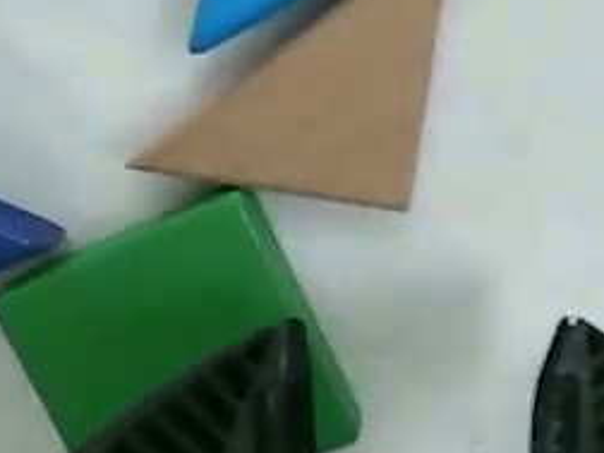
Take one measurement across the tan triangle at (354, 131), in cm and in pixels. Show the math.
Actual size ≈ 2.3 cm
Edge pixels: (287, 44), (408, 201)
Size in pixels = √((408 - 287)² + (201 - 44)²) = 198 px
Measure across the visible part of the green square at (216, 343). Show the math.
Actual size ≈ 3.4 cm
Edge pixels: (56, 424), (305, 300)
Size in pixels = √((305 - 56)² + (424 - 300)²) = 278 px
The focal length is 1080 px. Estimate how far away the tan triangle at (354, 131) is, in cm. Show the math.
Depth = focal length · actual size / size in pixels = 1080 · 2.3 / 198 = 12.5 cm
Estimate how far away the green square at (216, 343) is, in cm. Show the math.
Depth = focal length · actual size / size in pixels = 1080 · 3.4 / 278 = 13.2 cm
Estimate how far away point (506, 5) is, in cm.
12.9
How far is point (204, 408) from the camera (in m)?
0.109
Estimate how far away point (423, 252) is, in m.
0.137
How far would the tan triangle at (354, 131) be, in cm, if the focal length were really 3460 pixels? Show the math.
Depth = focal length · actual size / size in pixels = 3460 · 2.3 / 198 = 40.2 cm
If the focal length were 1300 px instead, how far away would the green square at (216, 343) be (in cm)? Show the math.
Depth = focal length · actual size / size in pixels = 1300 · 3.4 / 278 = 15.9 cm
